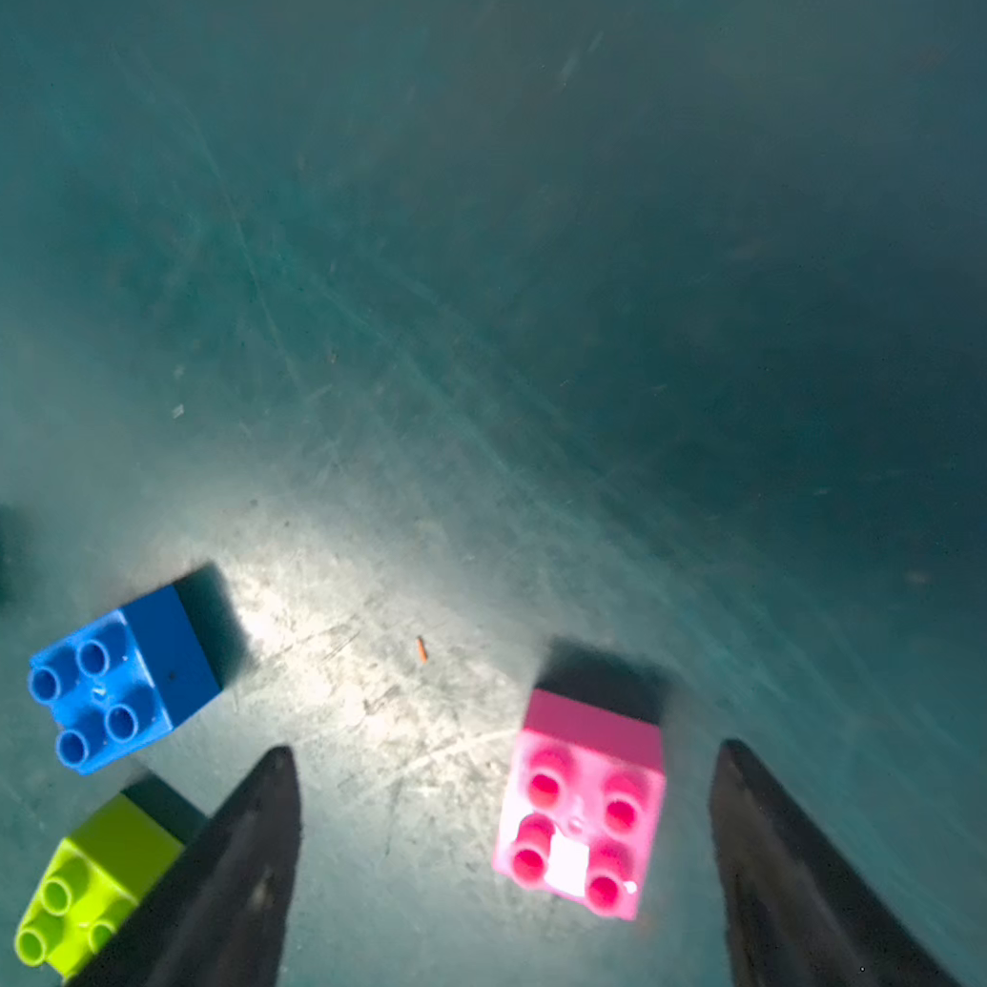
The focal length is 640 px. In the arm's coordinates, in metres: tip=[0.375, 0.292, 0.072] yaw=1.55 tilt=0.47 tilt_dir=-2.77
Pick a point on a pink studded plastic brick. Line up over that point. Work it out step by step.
Pink studded plastic brick: pixel (583, 798)
Spot straight below the gripper: (539, 658)
Gap right in the image: about 0.011 m
Gap up in the image: about -0.020 m
Image right, in the arm's axes = (cos(yaw), sin(yaw)) = (cos(1.55), sin(1.55)) = (0.021, 1.000)
Image up, in the arm's axes = (-sin(yaw), cos(yaw)) = (-1.000, 0.021)
Move = gap right * image right + gap up * image up = 0.011 * (0.021, 1.000) + (-0.020) * (-1.000, 0.021) = (0.020, 0.011) m
Target = tip + move = (0.375, 0.292) + (0.020, 0.011) = (0.395, 0.303) m
Distance to move = sqrt(0.020^2 + 0.011^2) = 0.023 m
Lined up already (within 0.02 m)? 0.023 >= 0.02, so no
